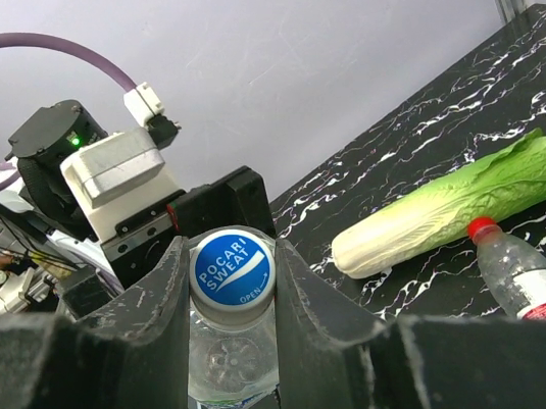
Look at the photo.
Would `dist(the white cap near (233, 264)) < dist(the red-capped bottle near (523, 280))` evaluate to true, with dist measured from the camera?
yes
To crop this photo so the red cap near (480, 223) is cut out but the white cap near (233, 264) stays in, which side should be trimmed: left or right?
right
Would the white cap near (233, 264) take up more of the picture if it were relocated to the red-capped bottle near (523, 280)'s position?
no
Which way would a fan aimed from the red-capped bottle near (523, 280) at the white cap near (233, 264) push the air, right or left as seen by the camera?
left
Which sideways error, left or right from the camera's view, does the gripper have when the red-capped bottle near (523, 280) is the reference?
left
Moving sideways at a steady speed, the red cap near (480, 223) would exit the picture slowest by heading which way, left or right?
left
